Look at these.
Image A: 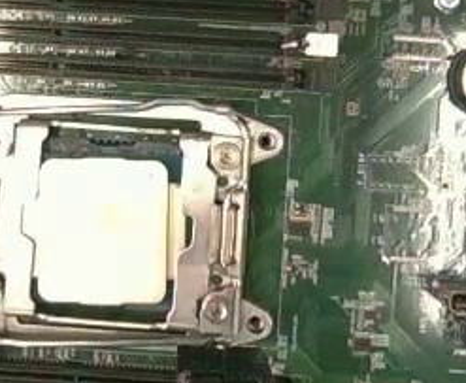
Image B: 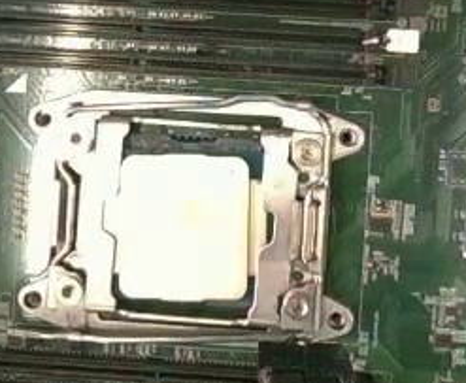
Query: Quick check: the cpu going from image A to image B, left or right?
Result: Right
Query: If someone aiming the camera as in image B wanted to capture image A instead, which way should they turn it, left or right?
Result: Right
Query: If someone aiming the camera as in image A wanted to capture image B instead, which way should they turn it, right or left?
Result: Left
